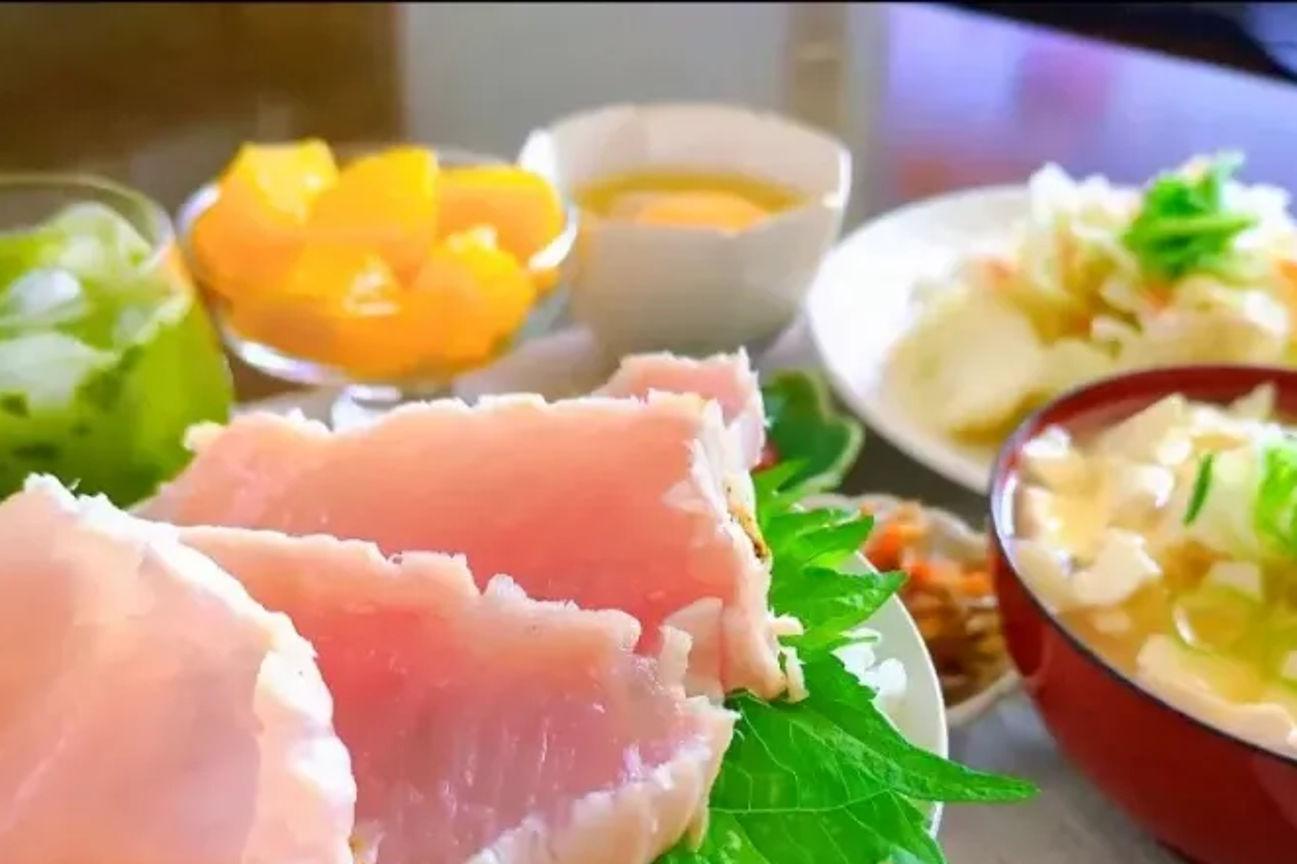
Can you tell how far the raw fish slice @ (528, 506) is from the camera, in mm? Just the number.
326
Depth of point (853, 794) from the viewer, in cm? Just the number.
31
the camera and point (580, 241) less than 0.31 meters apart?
No.
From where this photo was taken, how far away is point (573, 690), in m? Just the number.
0.30
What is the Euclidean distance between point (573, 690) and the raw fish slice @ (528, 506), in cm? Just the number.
4
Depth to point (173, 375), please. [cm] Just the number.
41
